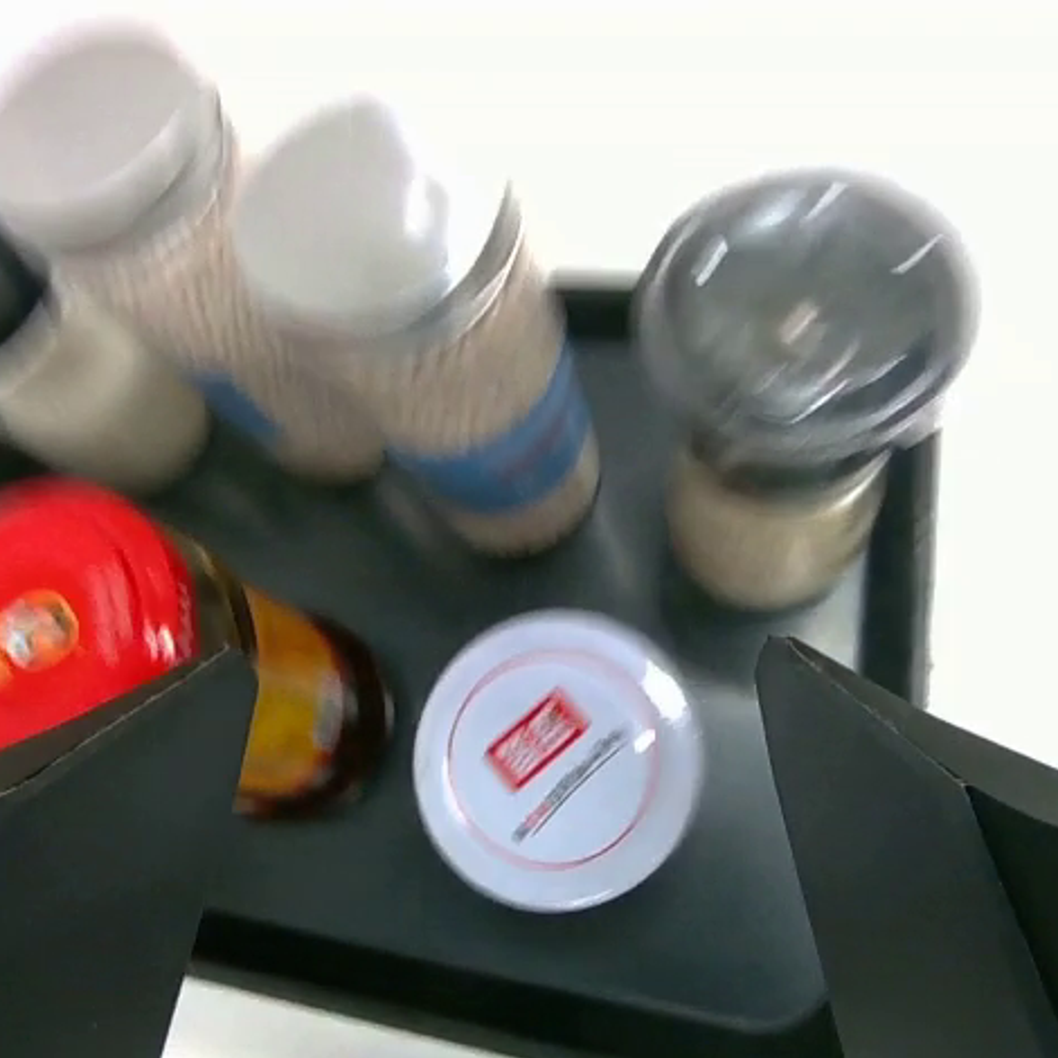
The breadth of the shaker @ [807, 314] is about 5.3 cm.
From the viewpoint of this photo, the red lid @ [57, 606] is 17.1 cm away.
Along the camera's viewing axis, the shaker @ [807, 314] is 16.7 cm out.
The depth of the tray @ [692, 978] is 25.6 cm.
